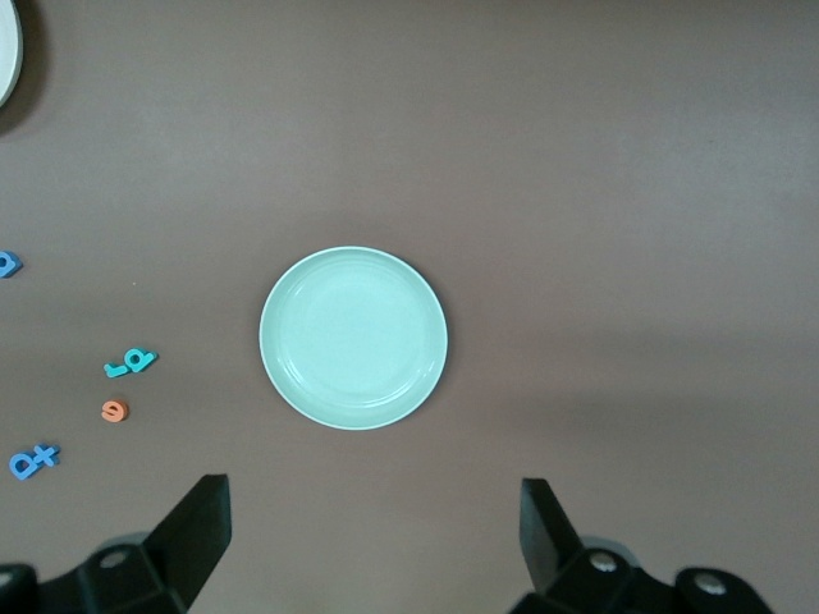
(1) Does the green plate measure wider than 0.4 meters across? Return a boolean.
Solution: False
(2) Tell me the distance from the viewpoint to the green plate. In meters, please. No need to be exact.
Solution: About 0.54 meters from the camera.
